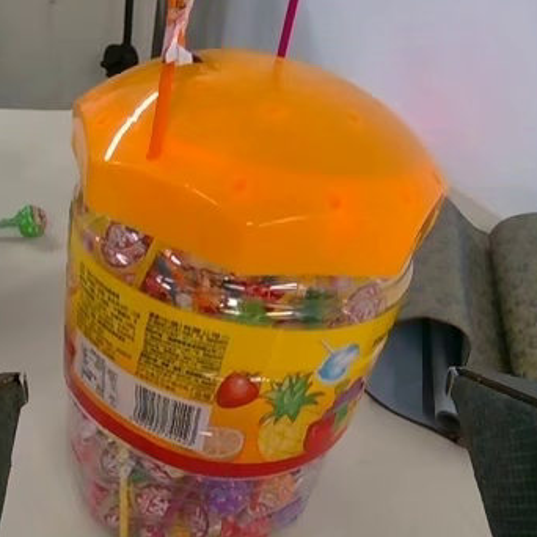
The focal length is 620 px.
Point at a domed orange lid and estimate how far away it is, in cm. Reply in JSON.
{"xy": [261, 142], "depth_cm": 20.6}
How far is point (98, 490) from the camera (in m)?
0.299
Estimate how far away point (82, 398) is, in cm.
26.0
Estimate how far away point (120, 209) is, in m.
0.208
